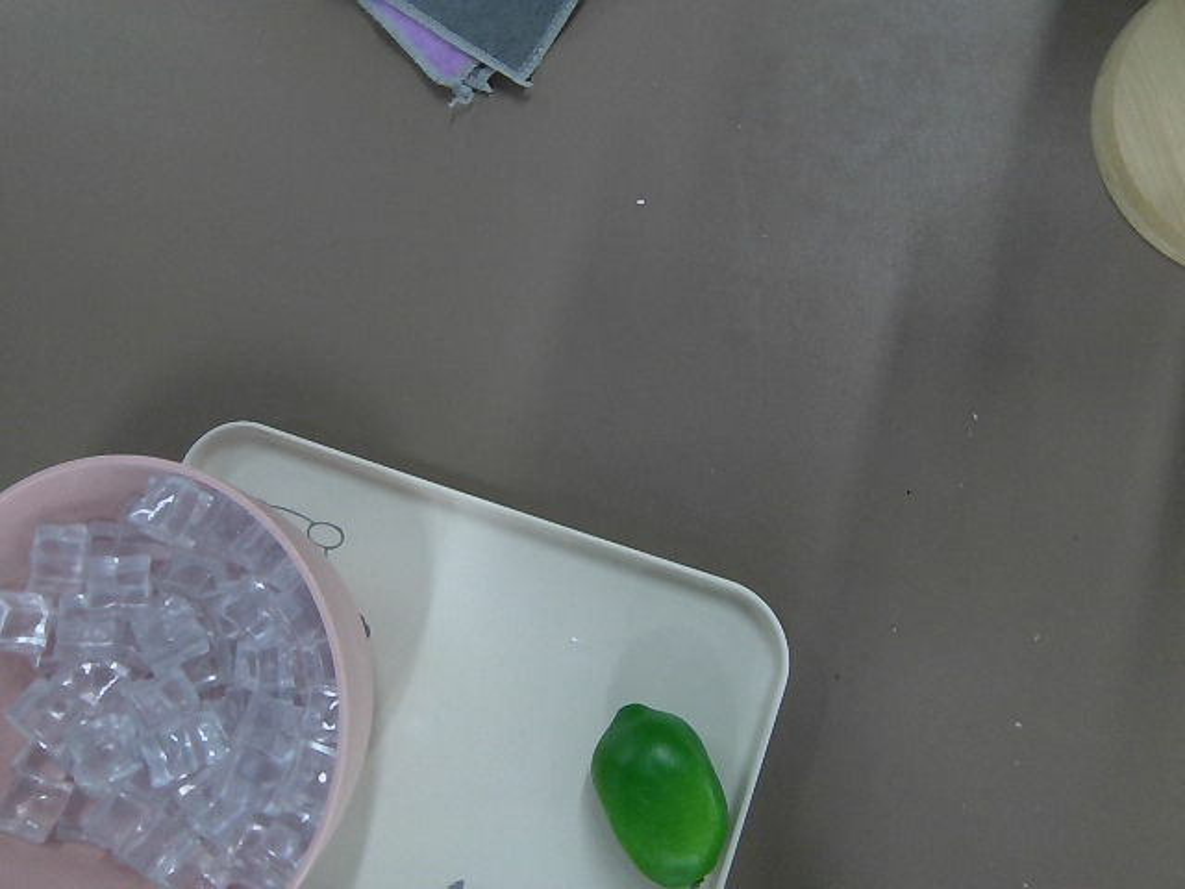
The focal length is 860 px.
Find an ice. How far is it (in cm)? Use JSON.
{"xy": [23, 610], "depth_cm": 36.8}
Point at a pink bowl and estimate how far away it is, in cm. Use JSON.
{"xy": [97, 486], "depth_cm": 34.9}
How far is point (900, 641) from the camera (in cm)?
36.6
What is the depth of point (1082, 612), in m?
0.355
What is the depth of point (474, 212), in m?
0.425
